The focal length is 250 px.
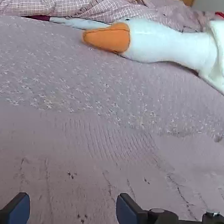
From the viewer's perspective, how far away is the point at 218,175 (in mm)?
336

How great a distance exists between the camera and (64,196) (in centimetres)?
21.2

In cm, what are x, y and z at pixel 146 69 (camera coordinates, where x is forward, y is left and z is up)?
(65.7, -9.2, 11.3)

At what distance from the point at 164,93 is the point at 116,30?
0.704 ft

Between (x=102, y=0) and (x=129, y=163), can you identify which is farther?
(x=102, y=0)

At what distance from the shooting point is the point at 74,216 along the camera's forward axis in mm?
199

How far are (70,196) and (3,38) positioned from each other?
0.43 meters

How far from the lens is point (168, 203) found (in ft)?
0.83

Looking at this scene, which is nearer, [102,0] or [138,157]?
[138,157]

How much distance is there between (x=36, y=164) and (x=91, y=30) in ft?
1.54

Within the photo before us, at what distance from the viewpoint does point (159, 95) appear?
1.751 feet

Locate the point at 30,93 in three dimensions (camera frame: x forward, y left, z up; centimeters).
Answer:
(34.8, 11.6, 2.9)

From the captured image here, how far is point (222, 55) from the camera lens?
2.557 feet

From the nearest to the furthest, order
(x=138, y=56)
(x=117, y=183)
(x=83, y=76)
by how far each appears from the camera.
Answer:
(x=117, y=183) → (x=83, y=76) → (x=138, y=56)

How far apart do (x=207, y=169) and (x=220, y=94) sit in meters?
0.51

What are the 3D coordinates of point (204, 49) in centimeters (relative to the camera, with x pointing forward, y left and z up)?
(78.5, -31.2, 21.4)

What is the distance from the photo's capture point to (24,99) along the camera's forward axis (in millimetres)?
328

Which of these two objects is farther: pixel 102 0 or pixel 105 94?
pixel 102 0

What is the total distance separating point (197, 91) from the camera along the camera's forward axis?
680 mm

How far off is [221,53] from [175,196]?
665 millimetres

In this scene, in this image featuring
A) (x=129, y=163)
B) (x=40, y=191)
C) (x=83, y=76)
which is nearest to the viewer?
(x=40, y=191)

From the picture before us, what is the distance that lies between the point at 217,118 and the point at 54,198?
474 millimetres

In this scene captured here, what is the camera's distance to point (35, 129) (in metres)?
0.28
